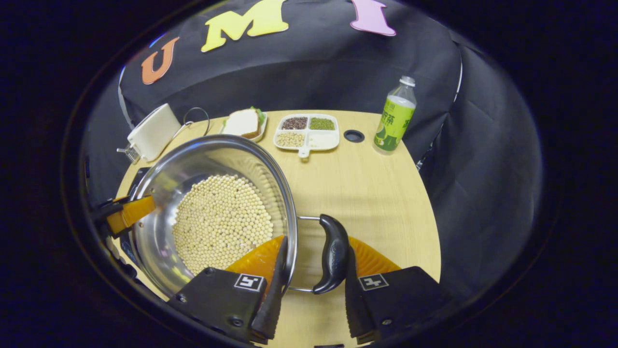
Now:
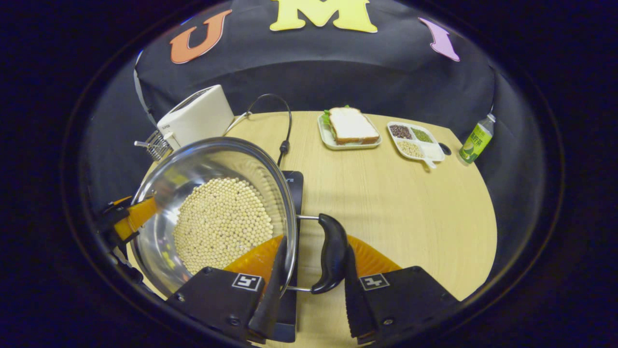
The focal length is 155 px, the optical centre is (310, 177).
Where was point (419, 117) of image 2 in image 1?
[346, 107]
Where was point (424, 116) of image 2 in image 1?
[360, 106]
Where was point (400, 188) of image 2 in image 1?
hidden
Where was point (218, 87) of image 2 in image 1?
[166, 105]
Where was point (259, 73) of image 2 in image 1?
[197, 88]
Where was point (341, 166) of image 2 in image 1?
hidden
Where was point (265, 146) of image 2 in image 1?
hidden
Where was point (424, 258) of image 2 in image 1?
hidden
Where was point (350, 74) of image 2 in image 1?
[265, 76]
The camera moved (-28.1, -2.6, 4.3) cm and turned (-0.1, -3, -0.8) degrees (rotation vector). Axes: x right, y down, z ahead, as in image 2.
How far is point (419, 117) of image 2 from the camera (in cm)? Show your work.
In image 1: (346, 107)
Lens distortion: too large to triangulate
Estimated depth: about 52.0 cm
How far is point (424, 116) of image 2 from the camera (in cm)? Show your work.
In image 1: (360, 106)
Lens distortion: too large to triangulate
Estimated depth: about 50.7 cm
